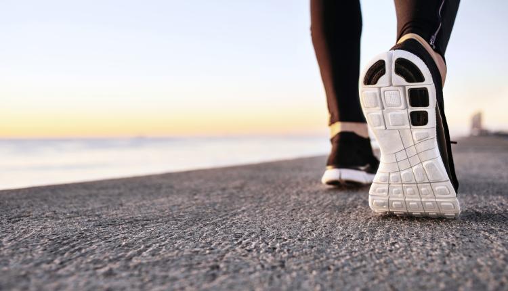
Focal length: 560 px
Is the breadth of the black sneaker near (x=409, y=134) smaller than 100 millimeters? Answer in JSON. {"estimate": true}
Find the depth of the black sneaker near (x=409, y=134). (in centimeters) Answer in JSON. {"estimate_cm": 63.8}
